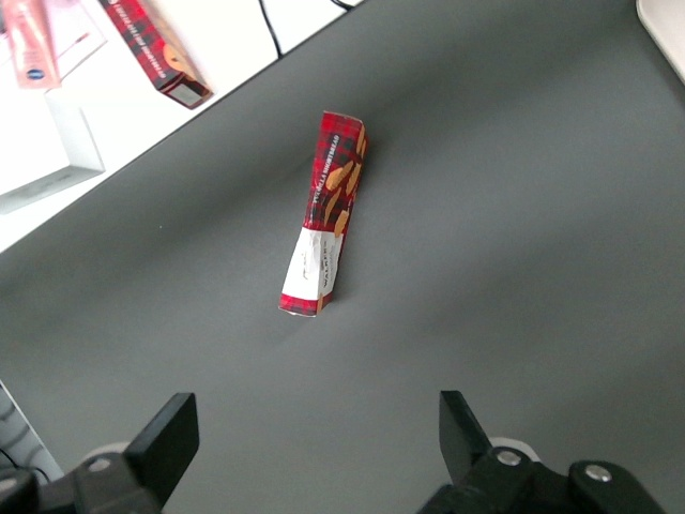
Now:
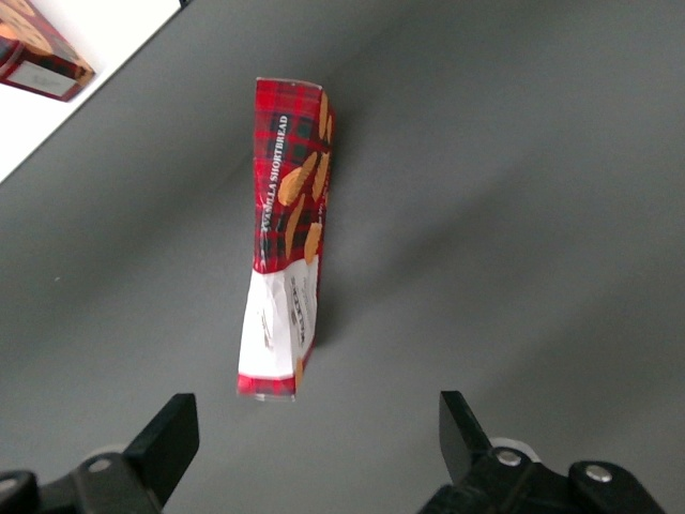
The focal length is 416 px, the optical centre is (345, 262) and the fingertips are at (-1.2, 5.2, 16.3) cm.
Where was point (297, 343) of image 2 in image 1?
[322, 283]
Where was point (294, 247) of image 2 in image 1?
[329, 221]
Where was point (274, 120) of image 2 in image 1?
[330, 137]
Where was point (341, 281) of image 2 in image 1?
[357, 256]
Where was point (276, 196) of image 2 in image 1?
[325, 182]
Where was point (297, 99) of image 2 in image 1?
[346, 126]
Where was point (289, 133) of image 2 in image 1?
[339, 146]
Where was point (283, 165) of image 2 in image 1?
[332, 164]
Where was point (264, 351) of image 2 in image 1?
[302, 280]
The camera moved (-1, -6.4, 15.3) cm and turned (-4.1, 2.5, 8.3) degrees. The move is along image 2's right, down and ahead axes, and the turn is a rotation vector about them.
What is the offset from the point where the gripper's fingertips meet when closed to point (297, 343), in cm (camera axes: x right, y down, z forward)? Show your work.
Match in image 1: (322, 283)
Lens distortion: small
Corrected for the turn = (322, 283) rotated by (4.1, -2.5, -8.3) degrees = (305, 258)
Disparity in y = 258 - 343 = -85 px
Pixels from centre = 258 - 262 = -4 px
Depth = (focal length * move down - pixels from centre * move ahead) / disparity = (416 * (-6.4) - (-4) * 15.3) / (-85) = (-2662.4 - (-61.2)) / (-85) = -2601.2 / (-85) = 30.6 cm
Right of the camera = (x - centre x) * depth / focal length = (297 - 345) * 30.6 / 416 = -3.5 cm
Down from the camera = (y - centre y) * depth / focal length = (343 - 262) * 30.6 / 416 = 6.0 cm
Offset = (right, down, depth) - fingertips = (-3.5, 6.0, 30.6) - (-1.2, 5.2, 16.3) = (-2.3, 0.8, 14.3) cm
Would the fingertips close on that exact spot? no
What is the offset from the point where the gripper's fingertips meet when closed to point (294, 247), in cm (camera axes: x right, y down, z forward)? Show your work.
Match in image 1: (329, 221)
Lens distortion: small
Corrected for the turn = (329, 221) rotated by (4.1, -2.5, -8.3) degrees = (303, 195)
Disparity in y = 195 - 247 = -52 px
Pixels from centre = 195 - 262 = -67 px
Depth = (focal length * move down - pixels from centre * move ahead) / disparity = (416 * (-6.4) - (-67) * 15.3) / (-52) = (-2662.4 - (-1025.1)) / (-52) = -1637.3 / (-52) = 31.5 cm
Right of the camera = (x - centre x) * depth / focal length = (294 - 345) * 31.5 / 416 = -3.9 cm
Down from the camera = (y - centre y) * depth / focal length = (247 - 262) * 31.5 / 416 = -1.1 cm
Offset = (right, down, depth) - fingertips = (-3.9, -1.1, 31.5) - (-1.2, 5.2, 16.3) = (-2.7, -6.3, 15.2) cm
Would the fingertips close on that exact spot? no
